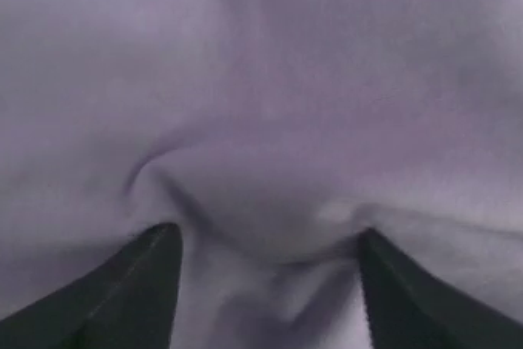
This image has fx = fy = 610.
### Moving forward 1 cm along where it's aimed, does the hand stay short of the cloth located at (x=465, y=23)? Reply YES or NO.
YES.

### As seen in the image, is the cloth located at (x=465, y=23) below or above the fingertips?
Above.

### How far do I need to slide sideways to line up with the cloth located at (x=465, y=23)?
Right by 4 cm.

